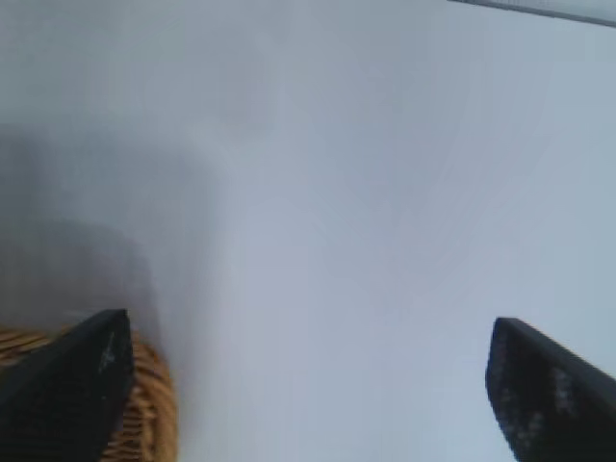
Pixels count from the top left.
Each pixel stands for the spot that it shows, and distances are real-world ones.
Query: How far is the spot at 91,249 from the spot at 243,419?
Result: 5.4 in
Query: The spot at 88,35 and the spot at 401,377: distance?
Result: 10.9 in
Query: How far is the spot at 243,419 from where the picture was taken?
Result: 11.9 in
